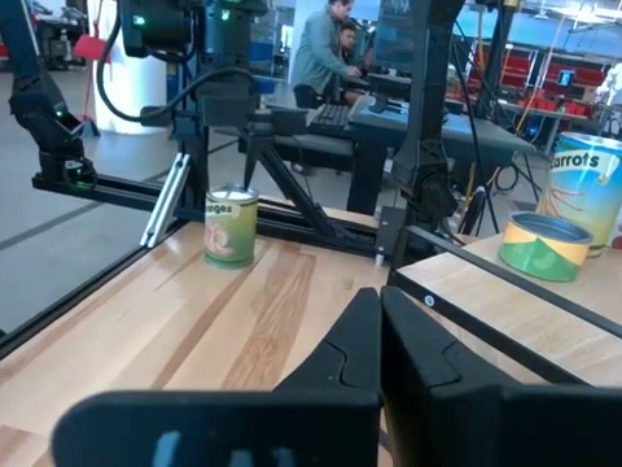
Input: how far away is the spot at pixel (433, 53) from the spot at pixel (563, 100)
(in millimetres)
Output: about 4317 mm
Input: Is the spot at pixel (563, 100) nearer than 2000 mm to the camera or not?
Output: nope
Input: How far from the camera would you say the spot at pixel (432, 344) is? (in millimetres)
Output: about 71 mm
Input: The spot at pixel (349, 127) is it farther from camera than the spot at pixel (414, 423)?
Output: yep
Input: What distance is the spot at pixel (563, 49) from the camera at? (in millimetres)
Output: about 3909 mm
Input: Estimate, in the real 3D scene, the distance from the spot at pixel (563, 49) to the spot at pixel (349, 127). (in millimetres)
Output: about 3897 mm
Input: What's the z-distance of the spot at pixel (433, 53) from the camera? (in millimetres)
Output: about 526 mm
